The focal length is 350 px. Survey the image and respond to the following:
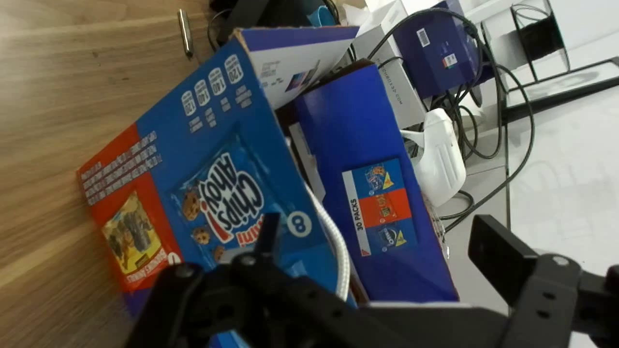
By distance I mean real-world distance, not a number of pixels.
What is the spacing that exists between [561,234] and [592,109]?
1.714ft

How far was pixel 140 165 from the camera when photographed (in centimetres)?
24.6

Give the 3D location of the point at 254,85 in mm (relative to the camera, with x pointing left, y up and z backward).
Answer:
(28, 45, -177)

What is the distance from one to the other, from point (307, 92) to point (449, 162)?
0.16m

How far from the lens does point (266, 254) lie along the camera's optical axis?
0.399 ft

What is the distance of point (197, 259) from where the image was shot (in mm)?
234

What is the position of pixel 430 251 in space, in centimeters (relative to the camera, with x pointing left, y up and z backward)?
(-10.5, -6.6, -31.0)

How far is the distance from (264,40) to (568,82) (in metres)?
1.16

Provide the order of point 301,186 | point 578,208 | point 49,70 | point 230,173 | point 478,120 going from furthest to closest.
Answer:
1. point 478,120
2. point 578,208
3. point 49,70
4. point 230,173
5. point 301,186

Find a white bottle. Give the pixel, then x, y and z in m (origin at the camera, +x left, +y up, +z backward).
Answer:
(439, 159), at (-0.130, 0.017, -0.356)

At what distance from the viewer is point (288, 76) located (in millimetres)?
238

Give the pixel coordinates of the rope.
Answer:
(342, 256)

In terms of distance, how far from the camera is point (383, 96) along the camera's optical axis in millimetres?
277

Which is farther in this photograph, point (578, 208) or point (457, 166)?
point (578, 208)

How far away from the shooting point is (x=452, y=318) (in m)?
0.09

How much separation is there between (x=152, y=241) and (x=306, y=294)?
0.669ft

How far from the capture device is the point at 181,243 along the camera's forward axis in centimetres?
23.9

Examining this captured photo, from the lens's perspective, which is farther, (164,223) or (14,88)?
(14,88)

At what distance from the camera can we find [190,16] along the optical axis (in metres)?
0.47
